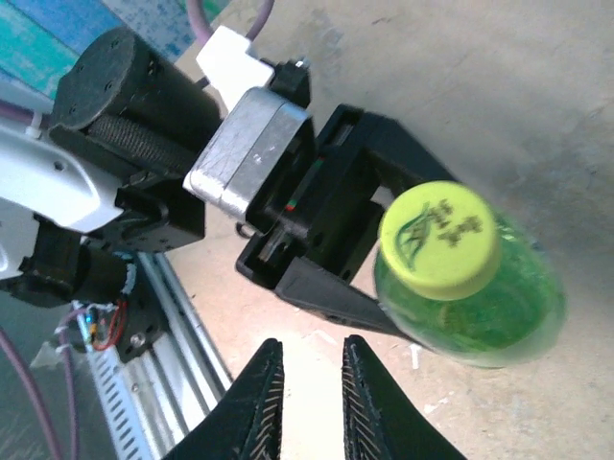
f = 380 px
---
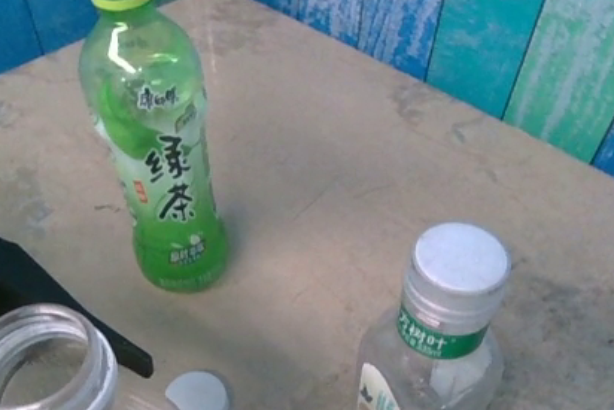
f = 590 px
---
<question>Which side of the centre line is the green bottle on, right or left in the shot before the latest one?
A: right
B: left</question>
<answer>A: right</answer>
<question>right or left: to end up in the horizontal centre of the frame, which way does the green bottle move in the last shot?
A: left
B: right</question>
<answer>B: right</answer>
